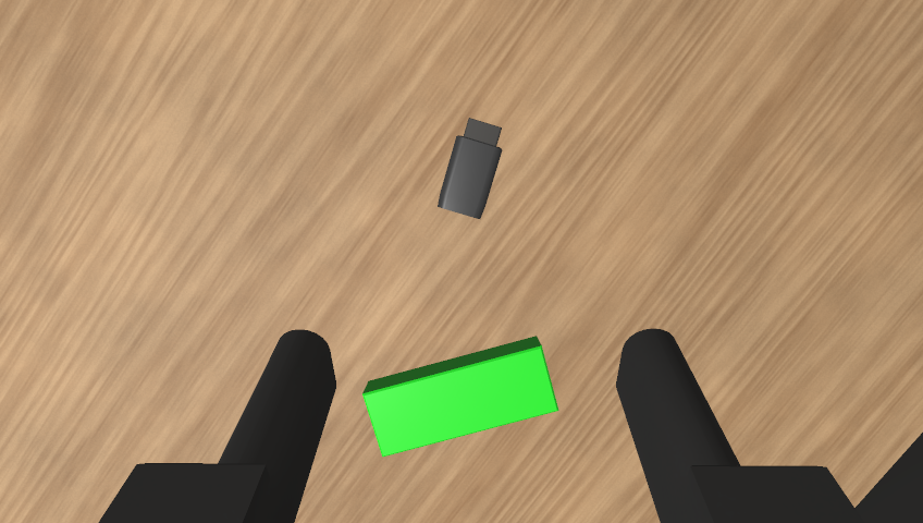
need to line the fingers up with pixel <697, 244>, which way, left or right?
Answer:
Right
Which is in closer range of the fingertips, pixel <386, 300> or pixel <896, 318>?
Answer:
Pixel <386, 300>
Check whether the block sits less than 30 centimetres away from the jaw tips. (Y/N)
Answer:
Y
